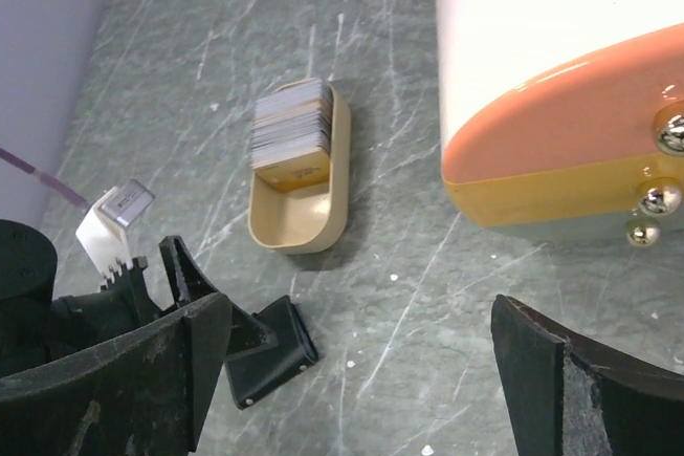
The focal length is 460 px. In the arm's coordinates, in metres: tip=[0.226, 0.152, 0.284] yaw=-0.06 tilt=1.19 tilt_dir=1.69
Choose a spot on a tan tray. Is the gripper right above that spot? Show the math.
Tan tray: at (299, 217)
Where the gripper would land: (502, 352)
Gap right in the picture ≈ -0.210 m
Gap up in the picture ≈ 0.152 m
Picture right, in the arm's axes = (cos(yaw), sin(yaw)) = (cos(-0.06), sin(-0.06)) = (0.998, -0.060)
Picture up, in the arm's axes = (-sin(yaw), cos(yaw)) = (0.060, 0.998)
Move = gap right × picture right + gap up × picture up = -0.210 × (0.998, -0.060) + 0.152 × (0.060, 0.998) = (-0.200, 0.164) m
Goal = tip + move = (0.226, 0.152) + (-0.200, 0.164) = (0.026, 0.316) m
Distance to move = √((-0.200)² + 0.164²) = 0.259 m
Lined up (within 0.02 m)? 0.259 ≥ 0.02, so no
